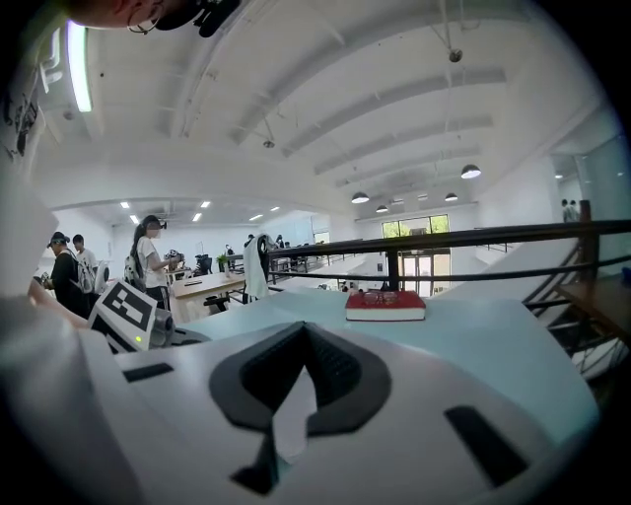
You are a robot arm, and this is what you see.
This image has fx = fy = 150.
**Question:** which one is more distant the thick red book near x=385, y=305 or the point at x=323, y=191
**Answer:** The point at x=323, y=191 sits farther back.

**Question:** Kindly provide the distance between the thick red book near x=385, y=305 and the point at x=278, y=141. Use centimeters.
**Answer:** Just about 430.8 centimeters.

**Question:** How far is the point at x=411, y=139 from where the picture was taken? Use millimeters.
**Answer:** It's about 3074 millimeters away.

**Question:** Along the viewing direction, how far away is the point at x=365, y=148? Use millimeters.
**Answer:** 3832 millimeters or so.

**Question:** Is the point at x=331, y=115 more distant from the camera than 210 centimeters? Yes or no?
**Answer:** Yes.

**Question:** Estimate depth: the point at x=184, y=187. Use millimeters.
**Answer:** I'd estimate 2310 millimeters.

